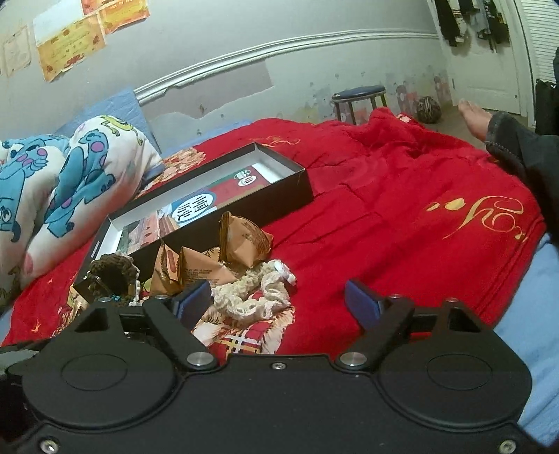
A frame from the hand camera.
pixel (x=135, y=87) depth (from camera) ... 104 centimeters
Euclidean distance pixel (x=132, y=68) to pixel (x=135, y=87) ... 11 centimeters
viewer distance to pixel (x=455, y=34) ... 156 centimeters
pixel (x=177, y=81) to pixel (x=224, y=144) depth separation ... 39 centimeters
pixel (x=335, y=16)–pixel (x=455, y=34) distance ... 138 centimeters
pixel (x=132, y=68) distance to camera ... 99 centimeters
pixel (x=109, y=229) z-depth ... 41 centimeters
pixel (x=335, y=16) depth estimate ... 135 centimeters
